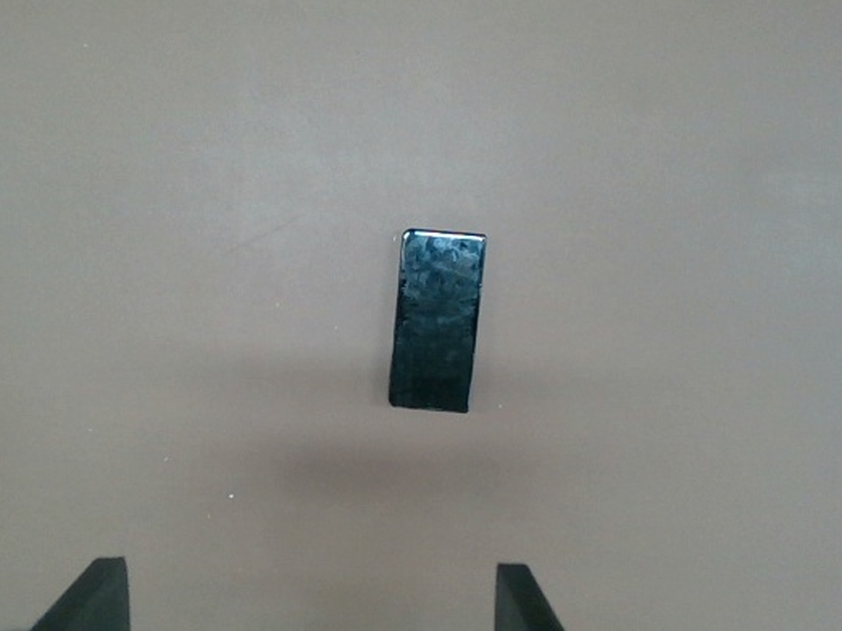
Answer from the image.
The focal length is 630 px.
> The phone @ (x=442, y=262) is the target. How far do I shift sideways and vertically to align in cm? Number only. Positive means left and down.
-9, -9
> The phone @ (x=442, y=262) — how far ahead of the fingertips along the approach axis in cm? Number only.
39
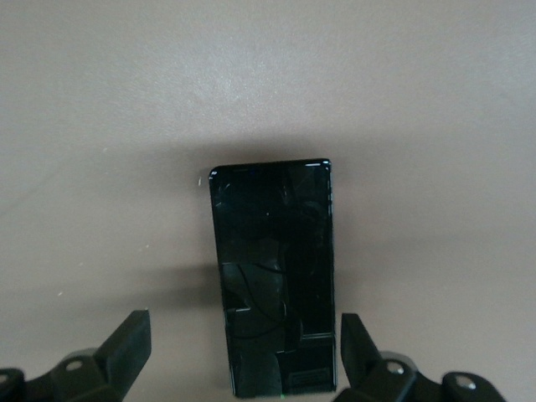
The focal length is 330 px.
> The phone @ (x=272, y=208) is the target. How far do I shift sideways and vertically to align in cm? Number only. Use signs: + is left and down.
-1, -5
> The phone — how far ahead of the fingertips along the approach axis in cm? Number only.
3
